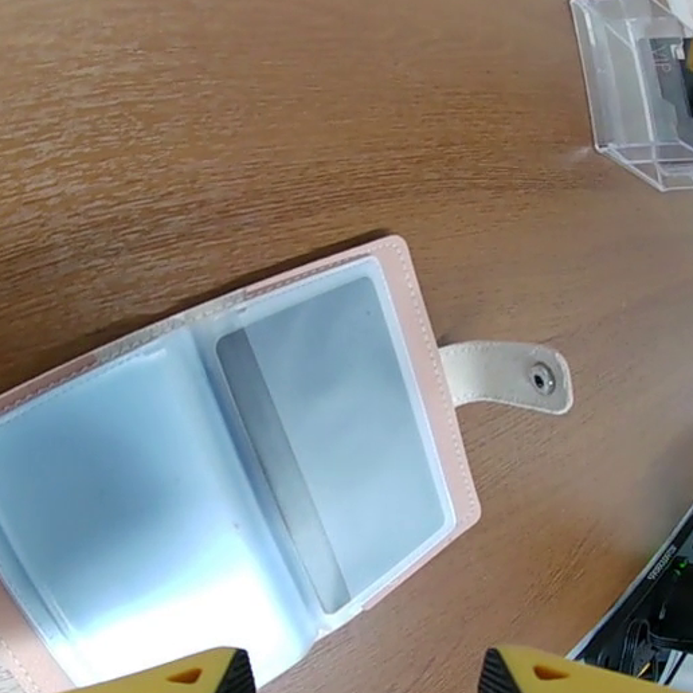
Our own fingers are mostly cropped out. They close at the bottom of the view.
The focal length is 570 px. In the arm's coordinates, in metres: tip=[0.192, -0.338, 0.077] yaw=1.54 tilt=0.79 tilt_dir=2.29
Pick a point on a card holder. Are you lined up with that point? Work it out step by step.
Card holder: at (118, 498)
Where the gripper would land if lowered vertically: (241, 574)
Offset right in the picture ≈ -0.033 m
Offset up in the picture ≈ 0.023 m
Picture right, in the arm's axes = (cos(yaw), sin(yaw)) = (cos(1.54), sin(1.54)) = (0.031, 1.000)
Picture up, in the arm's axes = (-sin(yaw), cos(yaw)) = (-1.000, 0.031)
Move = offset right · picture right + offset up · picture up = -0.033 · (0.031, 1.000) + 0.023 · (-1.000, 0.031) = (-0.024, -0.032) m
New position = tip + move = (0.192, -0.338) + (-0.024, -0.032) = (0.168, -0.370) m
Length of the move = √((-0.024)² + (-0.032)²) = 0.040 m
Lined up (within 0.02 m)? 0.040 ≥ 0.02, so no
